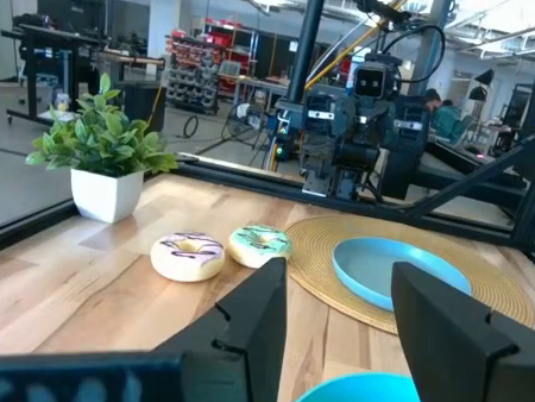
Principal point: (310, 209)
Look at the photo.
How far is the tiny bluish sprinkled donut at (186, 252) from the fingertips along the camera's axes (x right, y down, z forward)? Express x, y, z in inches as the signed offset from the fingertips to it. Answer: (-5.5, 1.0, 11.6)
